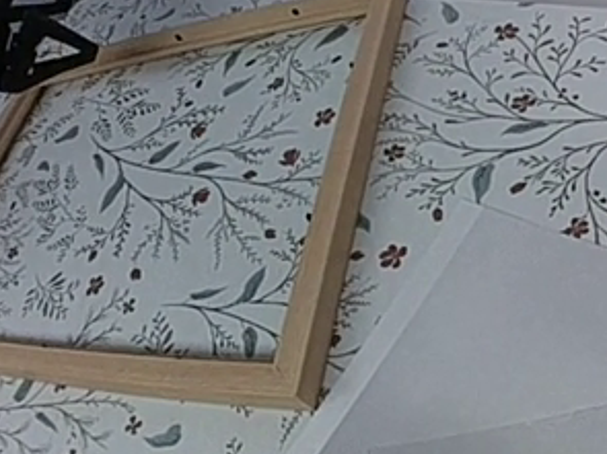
Prompt: For this image, is the spot at column 15, row 72 less than 1000 millimeters away from the camera? (yes/no)
Response: yes

Prompt: For this image, is the spot at column 256, row 335 less than 190 millimeters away from the camera? (yes/no)
Response: no

Prompt: For this image, is the spot at column 303, row 249 less than 600 millimeters away from the camera? (yes/no)
Response: yes

